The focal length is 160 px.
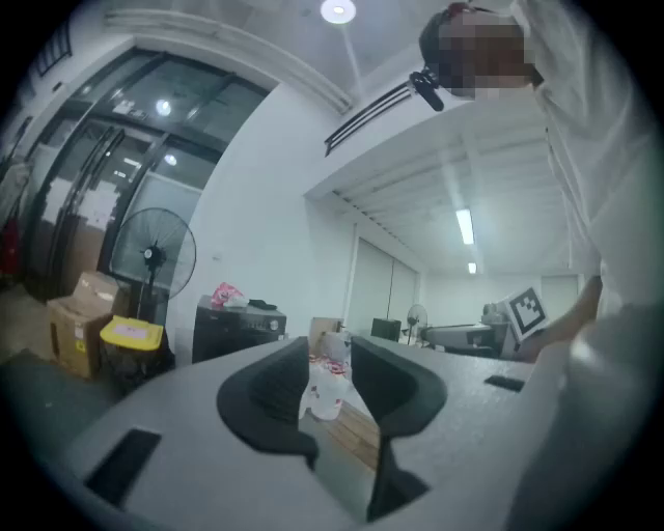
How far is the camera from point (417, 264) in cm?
487.2

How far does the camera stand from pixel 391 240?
11.759 feet

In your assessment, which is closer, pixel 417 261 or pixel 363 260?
pixel 363 260

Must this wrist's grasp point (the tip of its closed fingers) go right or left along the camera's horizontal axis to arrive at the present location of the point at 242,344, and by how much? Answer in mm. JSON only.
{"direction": "left", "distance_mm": 588}

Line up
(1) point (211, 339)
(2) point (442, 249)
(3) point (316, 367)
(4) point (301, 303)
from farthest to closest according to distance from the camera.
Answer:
(2) point (442, 249) > (4) point (301, 303) > (3) point (316, 367) > (1) point (211, 339)

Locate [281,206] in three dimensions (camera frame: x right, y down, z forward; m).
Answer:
(-0.654, -0.722, 1.908)

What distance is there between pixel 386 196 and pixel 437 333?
2.438m

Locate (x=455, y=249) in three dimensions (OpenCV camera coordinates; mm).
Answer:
(3186, -334, 3393)

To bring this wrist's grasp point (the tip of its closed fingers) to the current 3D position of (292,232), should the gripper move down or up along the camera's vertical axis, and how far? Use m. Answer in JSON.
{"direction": "up", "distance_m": 0.444}

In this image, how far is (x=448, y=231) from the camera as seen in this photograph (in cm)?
274.9

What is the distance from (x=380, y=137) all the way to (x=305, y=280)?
1.868 m

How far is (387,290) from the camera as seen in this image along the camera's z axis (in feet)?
12.788

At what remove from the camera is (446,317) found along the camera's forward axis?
4.640 metres

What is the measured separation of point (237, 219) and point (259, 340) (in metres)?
1.317

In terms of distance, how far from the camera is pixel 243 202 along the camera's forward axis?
1.595 metres

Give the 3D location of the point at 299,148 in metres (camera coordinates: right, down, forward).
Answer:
(-0.507, -1.763, 2.077)

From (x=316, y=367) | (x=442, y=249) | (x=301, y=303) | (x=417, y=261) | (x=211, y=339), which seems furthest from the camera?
(x=417, y=261)

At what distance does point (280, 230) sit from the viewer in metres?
1.897

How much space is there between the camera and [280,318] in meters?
1.049

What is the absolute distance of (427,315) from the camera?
513.7 centimetres

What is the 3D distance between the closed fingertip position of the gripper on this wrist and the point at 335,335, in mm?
2246

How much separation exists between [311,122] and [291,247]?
2.328m

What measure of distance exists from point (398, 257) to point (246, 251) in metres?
3.736

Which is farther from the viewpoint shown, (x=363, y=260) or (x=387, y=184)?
(x=363, y=260)

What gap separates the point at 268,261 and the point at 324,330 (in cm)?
128.9

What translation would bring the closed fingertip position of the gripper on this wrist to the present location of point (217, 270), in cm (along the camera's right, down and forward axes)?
(-120.8, 2.8, 130.7)
